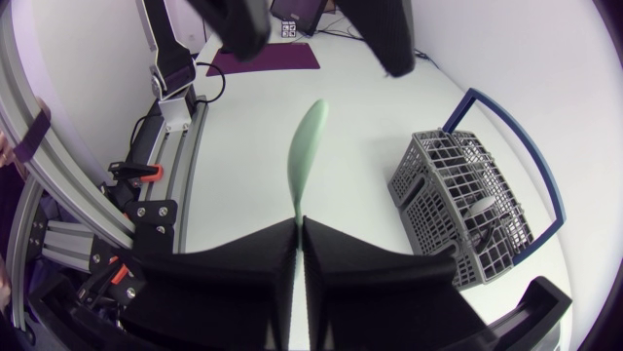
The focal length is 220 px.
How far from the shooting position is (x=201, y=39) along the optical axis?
7.213 ft

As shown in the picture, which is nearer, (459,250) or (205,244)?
(459,250)

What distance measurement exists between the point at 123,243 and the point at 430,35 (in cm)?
120.3

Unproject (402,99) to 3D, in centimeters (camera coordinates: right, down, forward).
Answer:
(27.8, -17.9, 55.5)

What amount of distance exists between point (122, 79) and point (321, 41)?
1.556 meters

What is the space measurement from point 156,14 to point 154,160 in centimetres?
25.7

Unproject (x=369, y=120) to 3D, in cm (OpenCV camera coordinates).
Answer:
(15.1, -9.9, 48.0)

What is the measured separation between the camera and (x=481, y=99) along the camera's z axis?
0.204 metres

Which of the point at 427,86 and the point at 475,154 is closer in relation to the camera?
the point at 475,154

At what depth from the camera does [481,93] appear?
20.4 centimetres

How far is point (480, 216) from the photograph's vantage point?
195 millimetres

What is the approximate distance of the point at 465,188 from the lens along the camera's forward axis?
0.737ft

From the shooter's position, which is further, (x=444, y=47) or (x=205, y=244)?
(x=444, y=47)

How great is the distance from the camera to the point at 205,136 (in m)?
0.418

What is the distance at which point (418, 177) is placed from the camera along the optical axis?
0.272m

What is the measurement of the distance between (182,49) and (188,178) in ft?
0.762

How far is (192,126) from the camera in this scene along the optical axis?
14.90 inches

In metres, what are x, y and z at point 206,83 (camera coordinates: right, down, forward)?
(-0.271, -0.229, 0.556)

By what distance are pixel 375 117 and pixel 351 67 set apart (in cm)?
26.4

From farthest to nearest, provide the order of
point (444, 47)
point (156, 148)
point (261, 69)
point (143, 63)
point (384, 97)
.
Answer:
point (143, 63), point (444, 47), point (261, 69), point (384, 97), point (156, 148)

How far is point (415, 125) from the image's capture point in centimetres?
48.6

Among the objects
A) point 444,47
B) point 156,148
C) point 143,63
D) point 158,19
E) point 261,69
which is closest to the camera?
point 158,19

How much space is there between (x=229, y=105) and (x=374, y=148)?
13.33 inches
